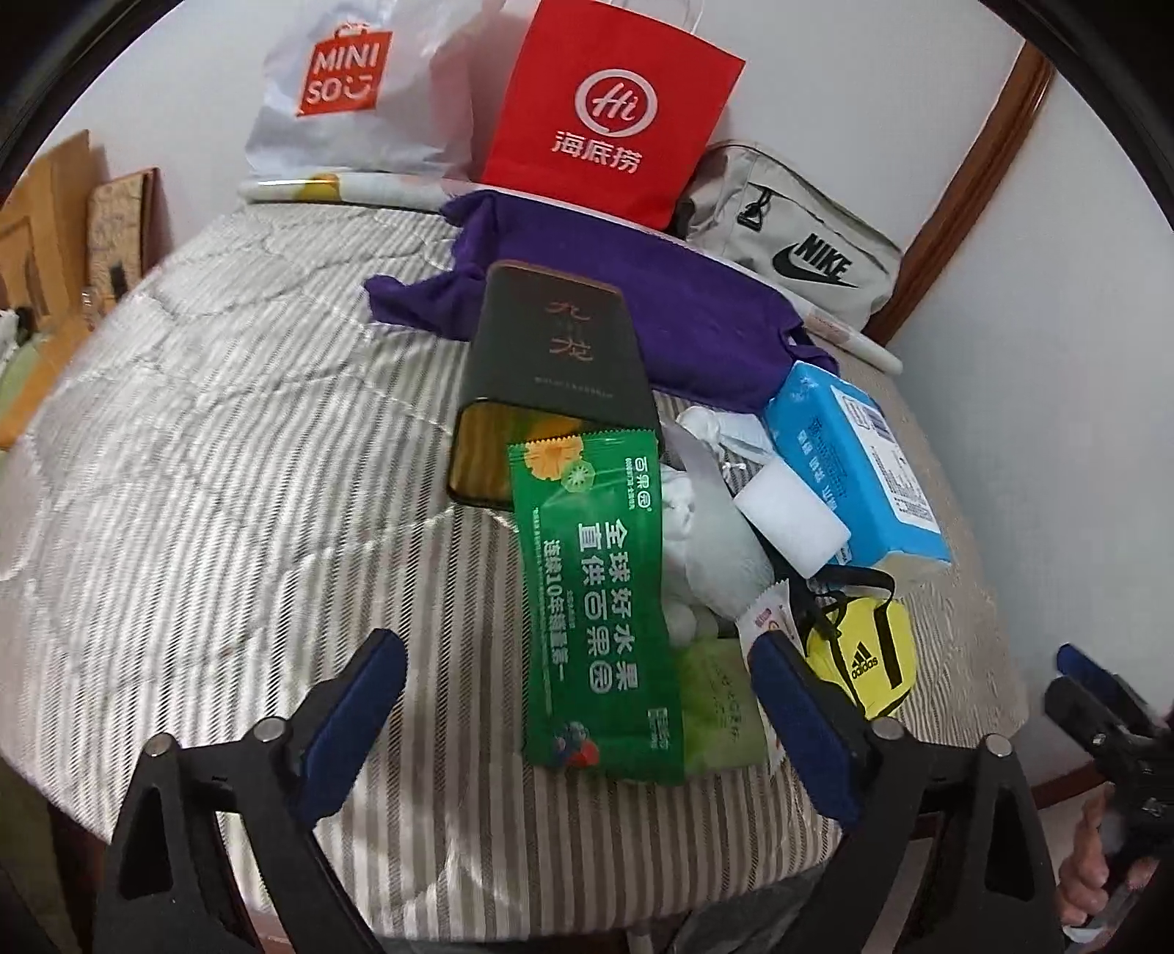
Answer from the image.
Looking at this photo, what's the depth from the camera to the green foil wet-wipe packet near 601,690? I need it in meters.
0.143 m
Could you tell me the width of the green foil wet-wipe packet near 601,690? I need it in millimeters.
45 mm
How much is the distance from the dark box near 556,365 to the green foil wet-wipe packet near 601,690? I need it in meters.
0.120 m
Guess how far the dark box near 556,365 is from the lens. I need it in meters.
0.169 m
